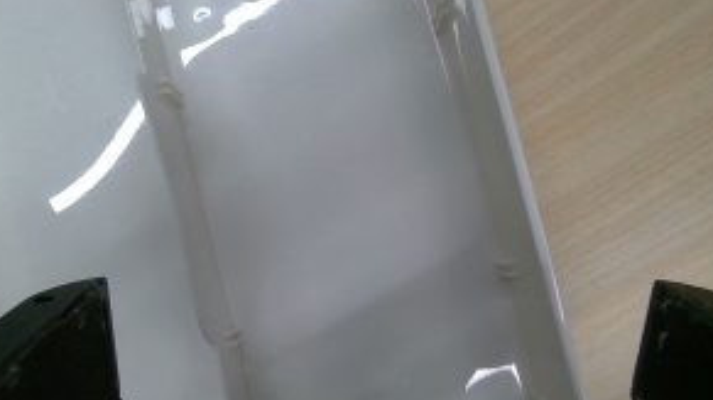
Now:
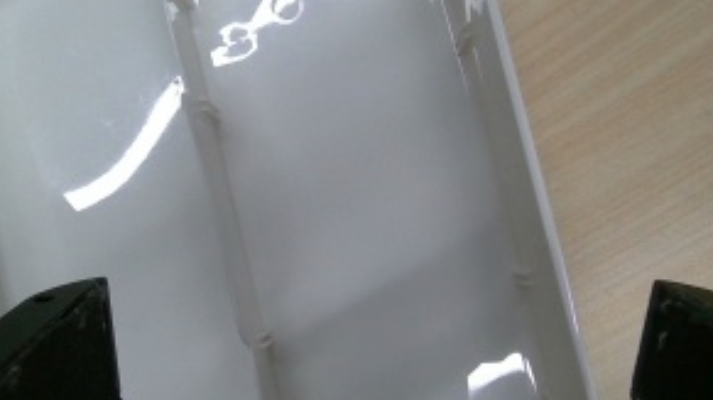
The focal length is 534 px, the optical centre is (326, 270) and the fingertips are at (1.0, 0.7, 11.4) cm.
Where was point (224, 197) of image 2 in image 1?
[190, 191]
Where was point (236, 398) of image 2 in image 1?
out of view
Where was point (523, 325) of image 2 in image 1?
[507, 322]
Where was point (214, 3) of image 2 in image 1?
out of view
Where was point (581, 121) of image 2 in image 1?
[566, 104]
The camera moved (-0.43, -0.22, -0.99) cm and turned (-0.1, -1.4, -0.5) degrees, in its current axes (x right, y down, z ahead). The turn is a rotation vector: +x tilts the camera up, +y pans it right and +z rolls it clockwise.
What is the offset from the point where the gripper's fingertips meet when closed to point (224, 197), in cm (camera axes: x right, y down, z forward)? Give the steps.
In image 1: (190, 191)
Lens distortion: small
Without the rotation = (190, 191) rotated by (0.1, 1.4, 0.5) degrees = (204, 189)
Parallax in x = 204 - 224 = -20 px
Pixels from centre = 204 - 326 = -122 px
Depth = (focal length * move right - pixels from centre * move ahead) / parallax = (534 * (-0.43) - (-122) * (-0.99)) / (-20) = (-229.62 - 120.78) / (-20) = -350.4 / (-20) = 17.5 cm
Right of the camera = (x - centre x) * depth / focal length = (224 - 326) * 17.5 / 534 = -3.3 cm
Down from the camera = (y - centre y) * depth / focal length = (197 - 270) * 17.5 / 534 = -2.4 cm
From the fingertips = (right, down, depth) - fingertips = (-3.3, -2.4, 17.5) - (1.0, 0.7, 11.4) = (-4.3, -3.1, 6.1) cm
If I closed now, would that point be between the fingertips? no
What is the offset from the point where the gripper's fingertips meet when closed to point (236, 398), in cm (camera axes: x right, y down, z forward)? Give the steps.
In image 1: out of view, so can't triangulate
Estimated depth ≈ 17.2 cm
Right of the camera = (x - centre x) * depth / focal length = (236 - 326) * 17.2 / 534 = -2.9 cm
Down from the camera = (y - centre y) * depth / focal length = (398 - 270) * 17.2 / 534 = 4.1 cm
From the fingertips = (right, down, depth) - fingertips = (-2.9, 4.1, 17.2) - (1.0, 0.7, 11.4) = (-3.9, 3.4, 5.8) cm
If I closed now, would that point be between the fingertips? no
